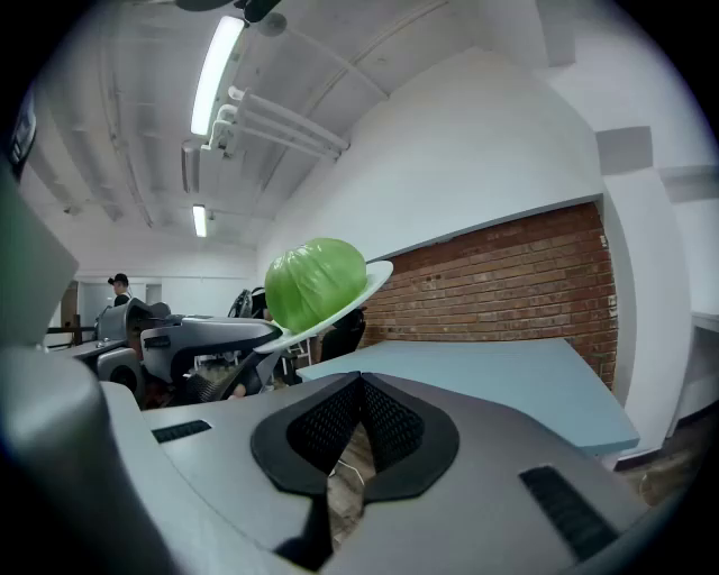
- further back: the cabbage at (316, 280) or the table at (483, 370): the table
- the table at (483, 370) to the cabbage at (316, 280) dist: 72.6cm
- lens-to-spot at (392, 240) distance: 116.9cm
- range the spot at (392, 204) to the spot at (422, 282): 60.6cm
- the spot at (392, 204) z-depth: 116.2cm
